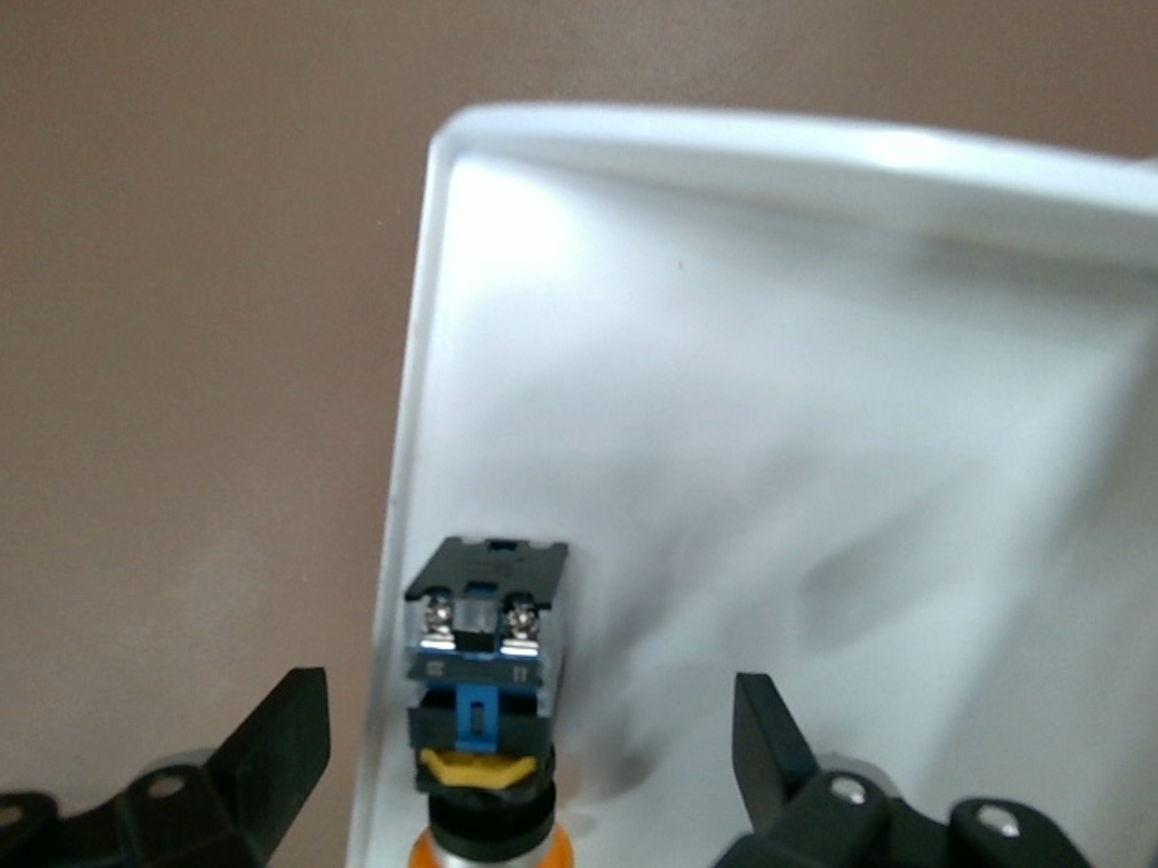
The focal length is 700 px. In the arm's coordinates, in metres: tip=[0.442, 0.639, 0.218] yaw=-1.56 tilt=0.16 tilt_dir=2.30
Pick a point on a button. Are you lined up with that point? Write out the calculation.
Button: pixel (485, 686)
Spot straight below the gripper: (541, 677)
Offset right in the picture ≈ -0.014 m
Offset up in the picture ≈ -0.003 m
Picture right, in the arm's axes = (cos(yaw), sin(yaw)) = (cos(-1.56), sin(-1.56)) = (0.011, -1.000)
Picture up, in the arm's axes = (-sin(yaw), cos(yaw)) = (1.000, 0.011)
Move = offset right × picture right + offset up × picture up = -0.014 × (0.011, -1.000) + (-0.003) × (1.000, 0.011) = (-0.003, 0.014) m
New position = tip + move = (0.442, 0.639) + (-0.003, 0.014) = (0.439, 0.653) m
Length of the move = √((-0.003)² + 0.014²) = 0.014 m
Lined up (within 0.02 m)? 0.014 < 0.02, so yes
